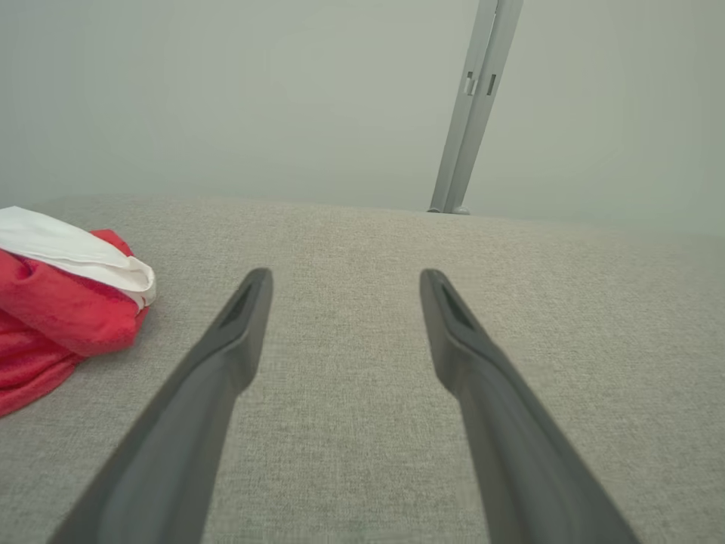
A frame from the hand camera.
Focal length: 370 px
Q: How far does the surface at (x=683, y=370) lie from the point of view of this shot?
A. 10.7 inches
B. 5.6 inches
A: A.
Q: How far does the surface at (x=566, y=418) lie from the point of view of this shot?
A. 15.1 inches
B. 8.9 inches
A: B.
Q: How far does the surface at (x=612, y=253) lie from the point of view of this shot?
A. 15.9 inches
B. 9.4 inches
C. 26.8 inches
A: A.
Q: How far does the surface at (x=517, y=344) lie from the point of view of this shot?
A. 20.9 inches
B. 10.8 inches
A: B.
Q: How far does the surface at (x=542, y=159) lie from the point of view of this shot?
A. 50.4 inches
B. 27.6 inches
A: B.
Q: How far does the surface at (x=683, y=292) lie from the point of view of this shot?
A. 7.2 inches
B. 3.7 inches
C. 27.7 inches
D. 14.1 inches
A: D.
